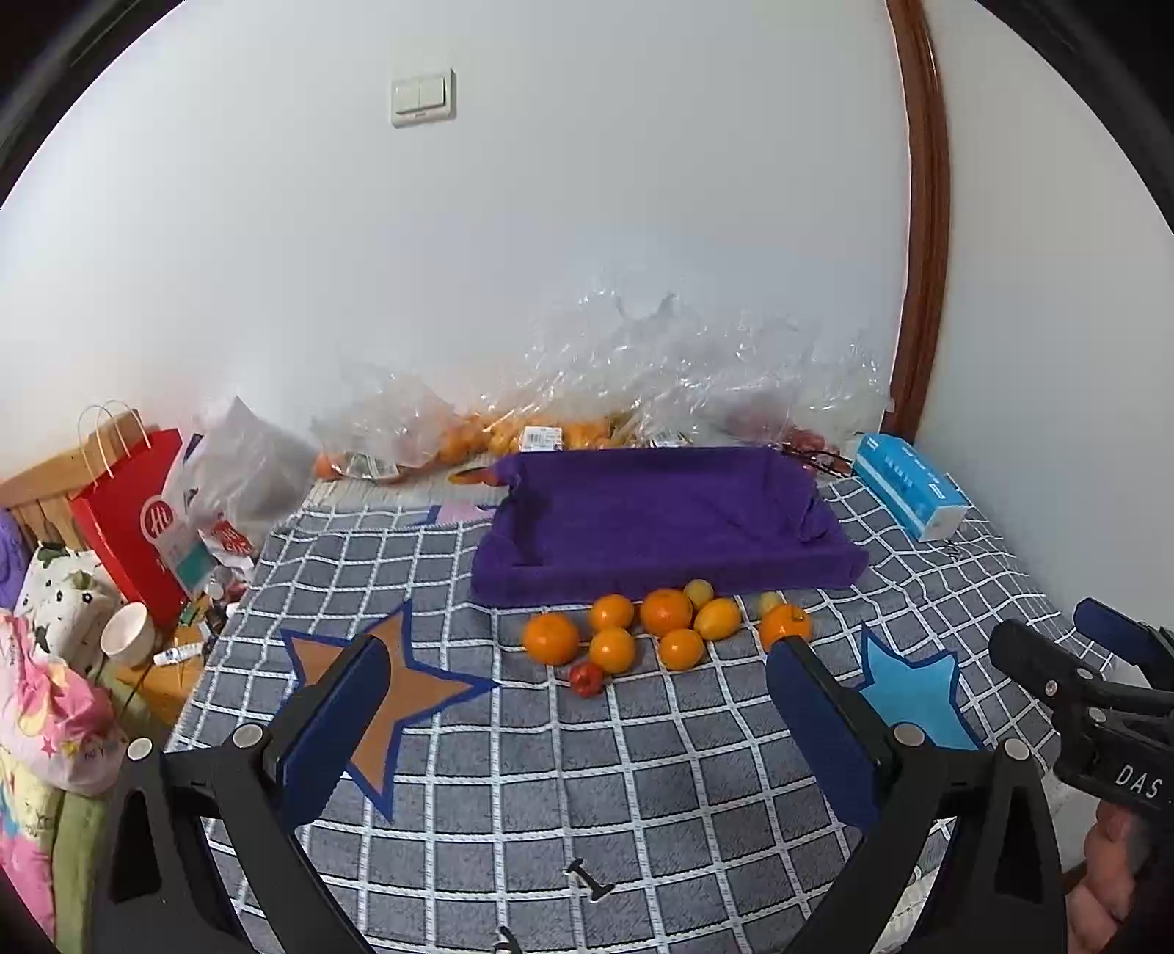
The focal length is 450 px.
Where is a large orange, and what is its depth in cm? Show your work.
Pixel: (666, 610)
Edges: (641, 620), (690, 601)
Size in pixels = √((690 − 641)² + (620 − 601)²) = 53 px
Real size ≈ 4.2 cm
Depth = focal length × real size / size in pixels = 450 × 4.2 / 53 = 35.7 cm
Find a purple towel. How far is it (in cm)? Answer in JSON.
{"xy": [585, 525], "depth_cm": 47.0}
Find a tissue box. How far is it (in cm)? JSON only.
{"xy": [927, 505], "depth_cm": 40.6}
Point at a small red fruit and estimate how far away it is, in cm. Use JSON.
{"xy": [585, 677], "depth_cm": 30.1}
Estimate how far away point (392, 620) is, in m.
0.356
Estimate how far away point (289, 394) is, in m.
0.604
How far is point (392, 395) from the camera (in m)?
0.434
